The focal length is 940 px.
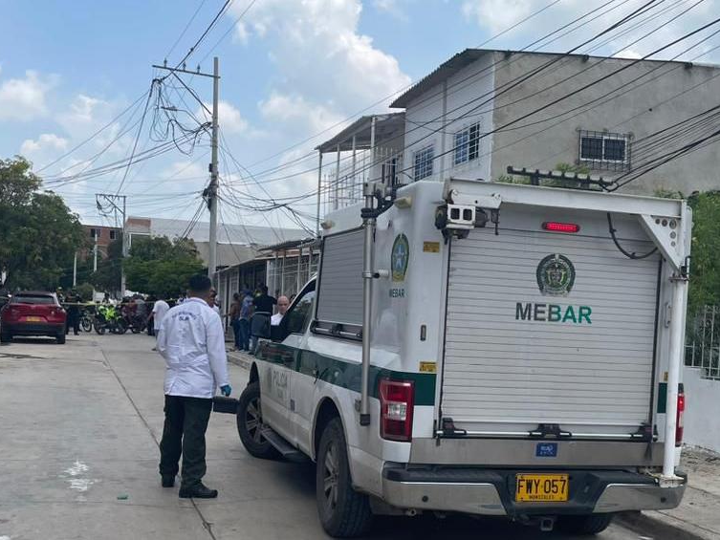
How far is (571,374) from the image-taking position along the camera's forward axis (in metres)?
5.87

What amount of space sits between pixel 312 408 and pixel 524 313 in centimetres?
192

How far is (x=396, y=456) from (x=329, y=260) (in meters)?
2.30

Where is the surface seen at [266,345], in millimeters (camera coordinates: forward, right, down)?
(8630, -858, 693)

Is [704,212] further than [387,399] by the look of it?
Yes

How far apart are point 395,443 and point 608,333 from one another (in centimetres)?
160

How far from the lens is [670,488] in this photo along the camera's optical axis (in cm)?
581

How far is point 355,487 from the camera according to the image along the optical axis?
19.2ft

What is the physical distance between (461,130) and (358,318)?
1730 cm

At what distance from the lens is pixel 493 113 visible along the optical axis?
71.9 ft

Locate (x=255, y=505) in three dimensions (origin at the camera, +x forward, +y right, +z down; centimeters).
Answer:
(724, -80, 181)

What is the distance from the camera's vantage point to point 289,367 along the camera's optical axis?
25.3ft

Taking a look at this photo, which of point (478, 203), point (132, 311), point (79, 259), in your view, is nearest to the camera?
point (478, 203)

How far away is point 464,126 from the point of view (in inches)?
906

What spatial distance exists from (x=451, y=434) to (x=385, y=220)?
1.47 meters

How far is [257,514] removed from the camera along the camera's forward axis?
693 cm

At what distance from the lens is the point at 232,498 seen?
7.45 meters

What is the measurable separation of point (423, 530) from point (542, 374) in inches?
67.6

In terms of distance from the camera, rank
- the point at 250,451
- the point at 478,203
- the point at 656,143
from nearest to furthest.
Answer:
the point at 478,203
the point at 250,451
the point at 656,143

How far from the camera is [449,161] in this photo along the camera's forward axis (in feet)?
78.0

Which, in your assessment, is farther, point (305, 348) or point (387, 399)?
point (305, 348)

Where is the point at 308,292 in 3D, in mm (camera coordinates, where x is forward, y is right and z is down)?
(7985, -437, 195)

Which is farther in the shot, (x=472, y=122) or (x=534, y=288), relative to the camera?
(x=472, y=122)
